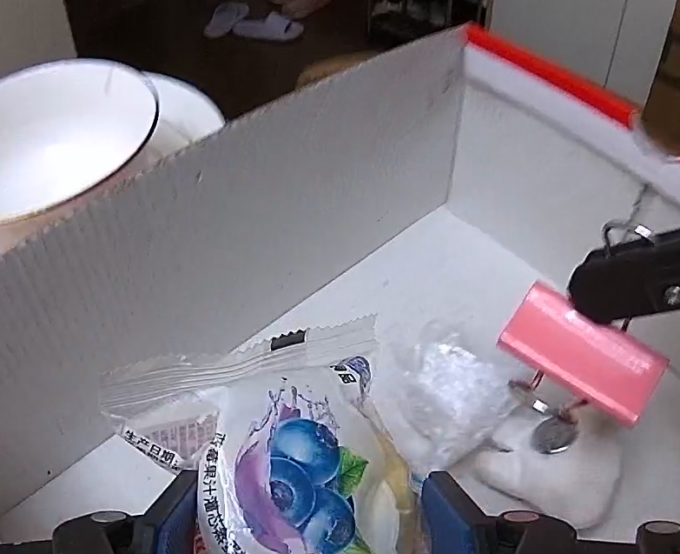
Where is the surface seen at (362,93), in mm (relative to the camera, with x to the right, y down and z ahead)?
(9, -74, 254)

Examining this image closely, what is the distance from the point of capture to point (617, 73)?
1.667 metres

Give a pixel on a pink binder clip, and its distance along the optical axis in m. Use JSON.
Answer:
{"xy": [583, 350], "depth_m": 0.183}

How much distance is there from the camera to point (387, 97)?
26.6cm

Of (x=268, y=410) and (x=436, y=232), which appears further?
(x=436, y=232)

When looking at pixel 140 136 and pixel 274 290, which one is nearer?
pixel 140 136

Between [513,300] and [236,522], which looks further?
[513,300]

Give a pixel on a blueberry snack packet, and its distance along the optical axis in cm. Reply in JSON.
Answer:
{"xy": [296, 490], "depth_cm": 12.9}

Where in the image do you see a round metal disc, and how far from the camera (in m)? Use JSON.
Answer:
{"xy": [552, 437], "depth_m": 0.228}

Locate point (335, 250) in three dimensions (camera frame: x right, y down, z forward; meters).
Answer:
(-0.002, -0.012, 0.301)

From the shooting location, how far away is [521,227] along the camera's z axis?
31.6 cm

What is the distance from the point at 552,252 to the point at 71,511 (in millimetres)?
248

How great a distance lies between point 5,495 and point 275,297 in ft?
0.472

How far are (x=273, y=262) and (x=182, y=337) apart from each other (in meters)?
0.049

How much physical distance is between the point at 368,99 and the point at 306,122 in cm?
3.3

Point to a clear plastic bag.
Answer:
(452, 377)

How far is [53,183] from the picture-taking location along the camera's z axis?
280mm

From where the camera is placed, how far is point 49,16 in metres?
1.103

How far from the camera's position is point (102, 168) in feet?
0.907

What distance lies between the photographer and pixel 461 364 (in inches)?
9.62

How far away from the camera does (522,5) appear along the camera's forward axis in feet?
5.775
